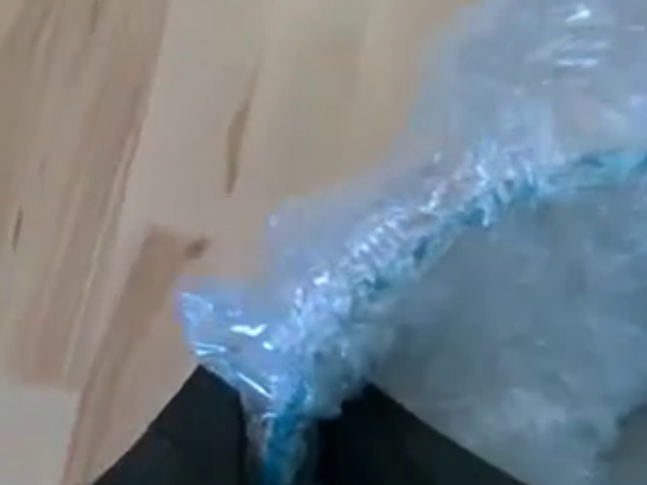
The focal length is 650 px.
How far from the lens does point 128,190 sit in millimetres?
285

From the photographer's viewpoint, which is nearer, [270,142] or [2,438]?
[2,438]

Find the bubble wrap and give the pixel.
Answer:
(278, 372)

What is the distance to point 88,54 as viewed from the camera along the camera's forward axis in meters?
0.295

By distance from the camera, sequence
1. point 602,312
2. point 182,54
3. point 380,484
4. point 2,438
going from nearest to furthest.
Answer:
point 380,484, point 602,312, point 2,438, point 182,54

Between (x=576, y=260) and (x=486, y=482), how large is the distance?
5.8 centimetres

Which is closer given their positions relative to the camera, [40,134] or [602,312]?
[602,312]

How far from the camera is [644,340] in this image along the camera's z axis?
129 millimetres

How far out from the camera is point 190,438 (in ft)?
0.224

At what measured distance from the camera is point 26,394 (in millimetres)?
251

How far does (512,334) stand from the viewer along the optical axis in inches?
4.70

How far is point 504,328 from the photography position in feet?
0.387

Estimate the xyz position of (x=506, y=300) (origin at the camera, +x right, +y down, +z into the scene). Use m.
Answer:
(0.030, 0.010, 0.115)

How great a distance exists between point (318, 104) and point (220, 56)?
0.053 meters

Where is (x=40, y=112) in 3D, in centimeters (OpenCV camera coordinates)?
(-12.9, -6.0, 28.2)

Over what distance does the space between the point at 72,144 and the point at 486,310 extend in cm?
22.6

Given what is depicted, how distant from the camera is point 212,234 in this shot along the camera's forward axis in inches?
11.45

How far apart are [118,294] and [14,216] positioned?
0.057 meters
